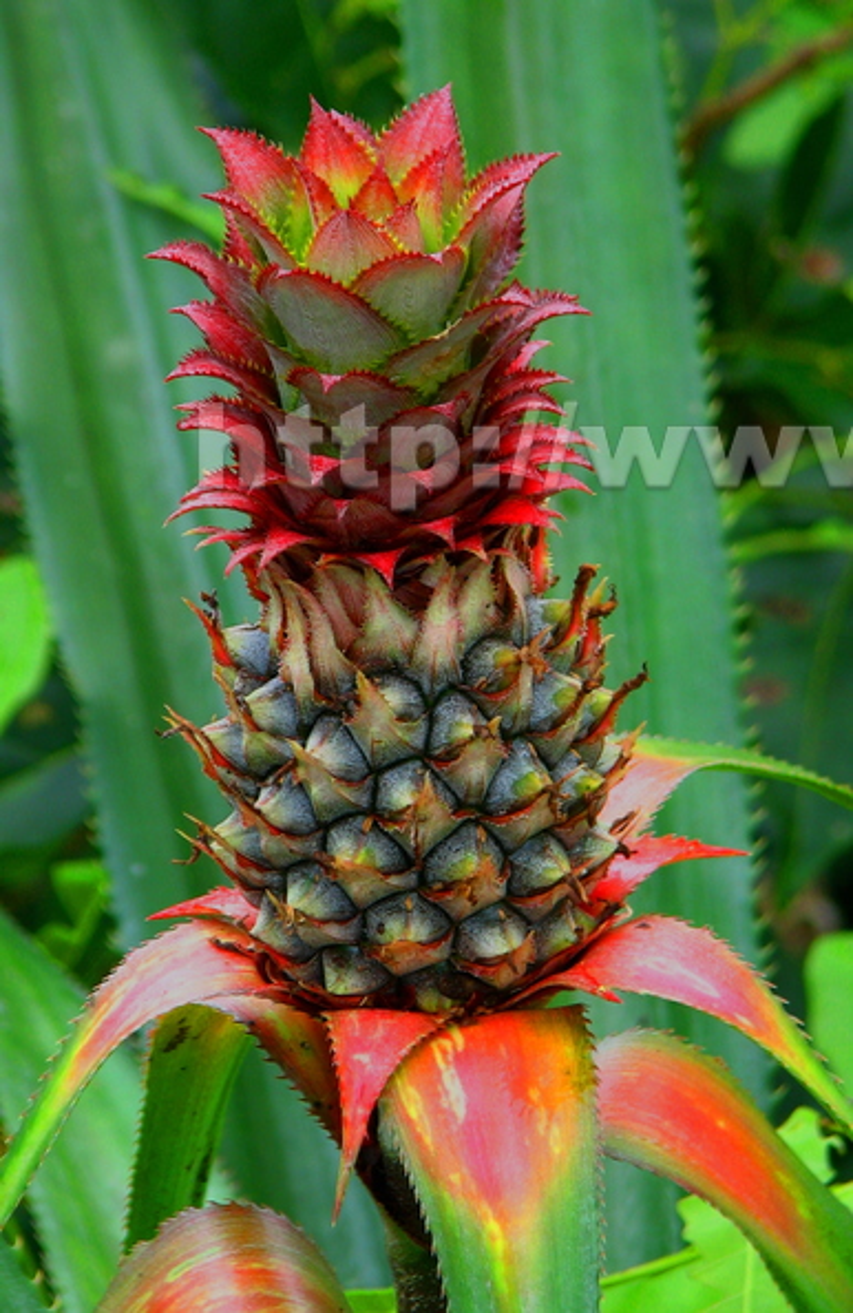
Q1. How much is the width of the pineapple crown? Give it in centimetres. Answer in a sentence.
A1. To fit around the pineapple crown, the fingers should spread 7.6 cm.

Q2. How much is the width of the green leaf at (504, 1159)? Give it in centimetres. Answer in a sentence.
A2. To fit around the green leaf at (504, 1159), the fingers should spread 3.2 cm.

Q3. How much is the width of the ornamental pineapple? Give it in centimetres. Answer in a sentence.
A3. To fit around the ornamental pineapple, the fingers should spread 7.3 cm.

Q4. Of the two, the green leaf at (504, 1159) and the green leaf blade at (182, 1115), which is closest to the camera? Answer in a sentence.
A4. Between the green leaf at (504, 1159) and the green leaf blade at (182, 1115), the one more in the foreground is the green leaf.

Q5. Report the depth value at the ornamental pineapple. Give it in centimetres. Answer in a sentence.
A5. Measured from the camera, the ornamental pineapple is 36.9 cm away.

